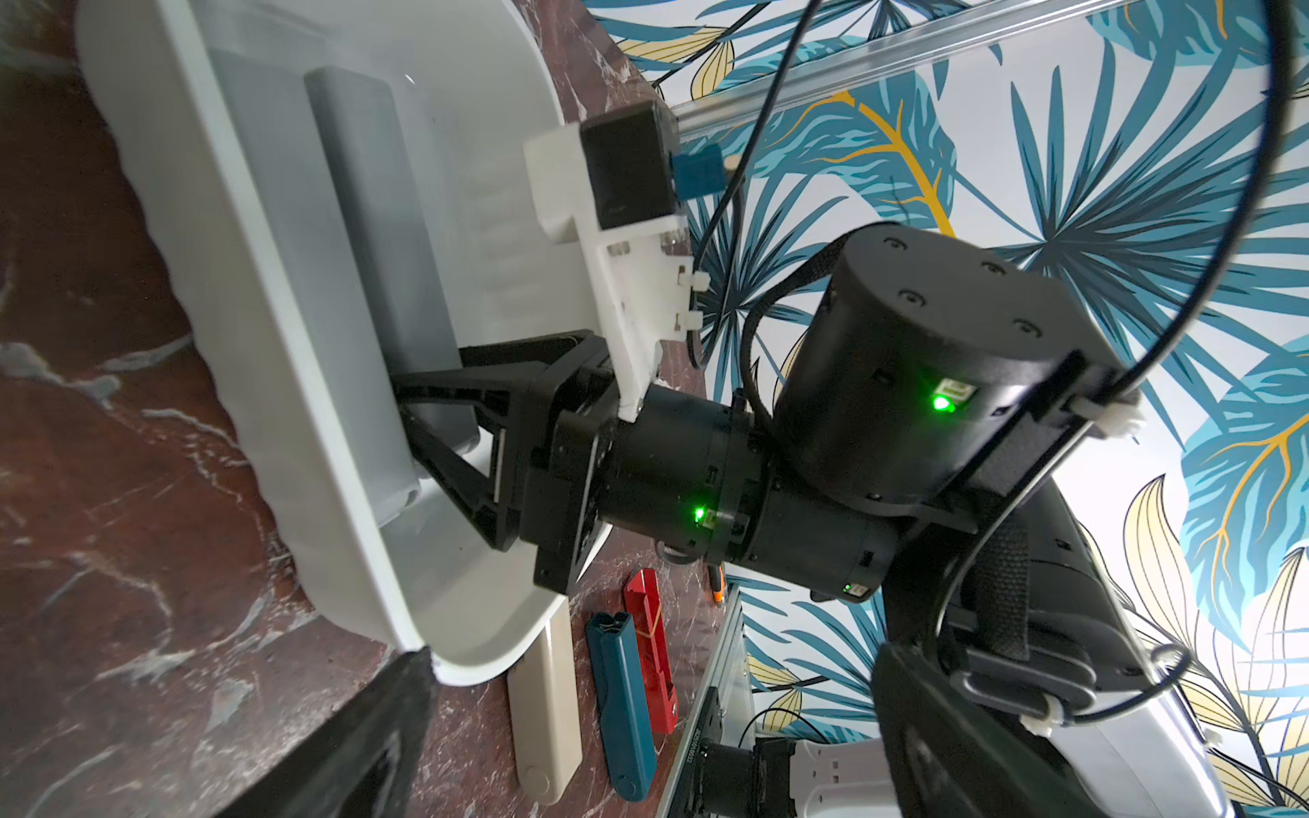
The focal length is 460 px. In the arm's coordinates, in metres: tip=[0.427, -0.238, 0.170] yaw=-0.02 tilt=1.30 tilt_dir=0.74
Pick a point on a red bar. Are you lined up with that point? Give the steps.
Red bar: at (643, 600)
Where the gripper would land if lowered vertically: (223, 622)
Error right in the image ~ 0.297 m
Error up in the image ~ -0.026 m, ignoring height (the point only appears above the landing spot because of the viewpoint)
Image right, in the arm's axes = (cos(yaw), sin(yaw)) = (cos(-0.02), sin(-0.02)) = (1.000, -0.020)
Image up, in the arm's axes = (-sin(yaw), cos(yaw)) = (0.020, 1.000)
Move = error right * image right + error up * image up = 0.297 * (1.000, -0.020) + (-0.026) * (0.020, 1.000) = (0.296, -0.032) m
New position = tip + move = (0.427, -0.238) + (0.296, -0.032) = (0.723, -0.270) m
Distance to move = sqrt(0.296**2 + (-0.032)**2) = 0.298 m
Lined up (within 0.02 m)? 0.298 >= 0.02, so no
